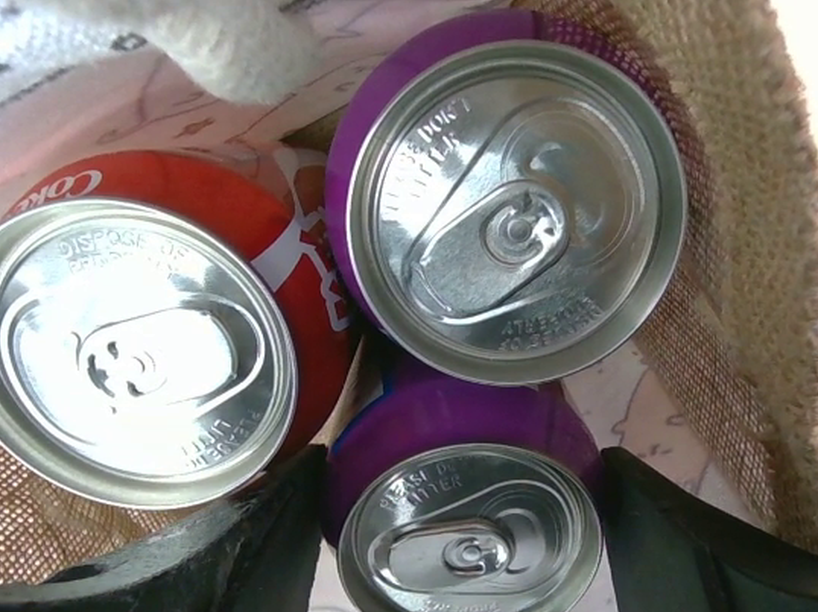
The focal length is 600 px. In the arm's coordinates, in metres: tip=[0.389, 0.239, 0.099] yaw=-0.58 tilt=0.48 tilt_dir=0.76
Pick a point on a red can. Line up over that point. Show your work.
Red can: pixel (256, 198)
Where the gripper would land: (468, 444)
Gap right in the picture ≈ -0.039 m
Gap up in the picture ≈ 0.063 m
Picture right, in the arm's axes = (cos(yaw), sin(yaw)) = (cos(-0.58), sin(-0.58)) = (0.836, -0.548)
Picture up, in the arm's axes = (-sin(yaw), cos(yaw)) = (0.548, 0.836)
Move = gap right · picture right + gap up · picture up = -0.039 · (0.836, -0.548) + 0.063 · (0.548, 0.836) = (0.002, 0.074) m
Goal = tip + move = (0.389, 0.239) + (0.002, 0.074) = (0.391, 0.313) m
Length of the move = √(0.002² + 0.074²) = 0.074 m
Lined up before moving (within 0.02 m)? 0.074 ≥ 0.02, so no
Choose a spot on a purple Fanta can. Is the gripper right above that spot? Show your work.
Purple Fanta can: pixel (505, 184)
Where the gripper would land: (468, 444)
Gap right in the picture ≈ 0.002 m
Gap up in the picture ≈ 0.066 m
Picture right, in the arm's axes = (cos(yaw), sin(yaw)) = (cos(-0.58), sin(-0.58)) = (0.836, -0.548)
Picture up, in the arm's axes = (-sin(yaw), cos(yaw)) = (0.548, 0.836)
Move = gap right · picture right + gap up · picture up = 0.002 · (0.836, -0.548) + 0.066 · (0.548, 0.836) = (0.038, 0.054) m
Goal = tip + move = (0.389, 0.239) + (0.038, 0.054) = (0.427, 0.293) m
Length of the move = √(0.038² + 0.054²) = 0.066 m
Lined up (within 0.02 m)? 0.066 ≥ 0.02, so no
